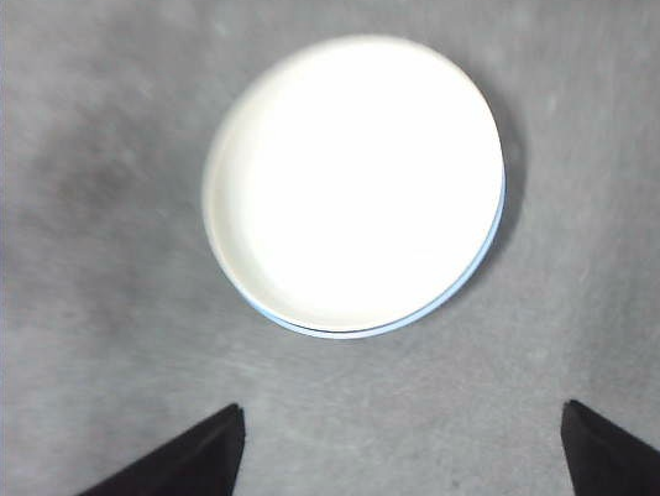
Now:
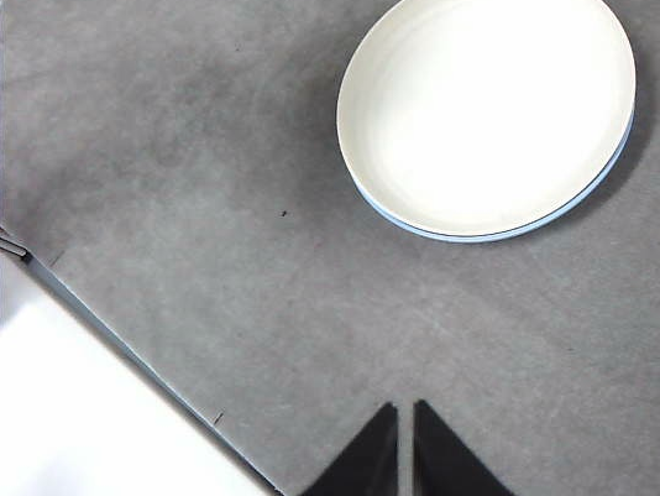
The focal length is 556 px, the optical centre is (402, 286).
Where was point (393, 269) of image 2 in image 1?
[188, 329]
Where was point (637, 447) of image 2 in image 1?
[439, 402]
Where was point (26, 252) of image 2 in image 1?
out of view
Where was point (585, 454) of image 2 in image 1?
[400, 427]
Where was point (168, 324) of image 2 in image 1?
out of view
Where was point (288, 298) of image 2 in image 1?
[95, 397]
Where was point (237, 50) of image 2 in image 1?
out of view
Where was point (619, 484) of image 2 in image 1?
[435, 441]
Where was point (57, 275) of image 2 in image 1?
out of view
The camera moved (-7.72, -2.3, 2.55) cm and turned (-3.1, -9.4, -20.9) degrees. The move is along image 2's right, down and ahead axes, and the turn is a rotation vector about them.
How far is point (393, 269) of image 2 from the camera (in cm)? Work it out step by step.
Same point in image 1: (188, 329)
Lens distortion: small
Without the rotation = (188, 329) rotated by (3.1, 9.4, 20.9) degrees = (290, 239)
Shift in x = 290 − 393 = -103 px
Pixels from centre = 290 − 402 = -112 px
Depth = (focal length × move right − pixels from centre × move ahead) ÷ shift = (556 × (-7.72) − (-112) × 2.55) ÷ (-103) = (-4292.32 − (-285.6)) ÷ (-103) = -4006.72 ÷ (-103) = 38.9 cm
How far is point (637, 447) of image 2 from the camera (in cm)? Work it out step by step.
Same point in image 1: (439, 402)
Lens distortion: small
Without the rotation = (439, 402) rotated by (3.1, 9.4, 20.9) degrees = (490, 395)
Shift in x = 490 − 637 = -147 px
Pixels from centre = 490 − 402 = 88 px
Depth = (focal length × move right − pixels from centre × move ahead) ÷ shift = (556 × (-7.72) − 88 × 2.55) ÷ (-147) = (-4292.32 − 224.4) ÷ (-147) = -4516.72 ÷ (-147) = 30.7 cm
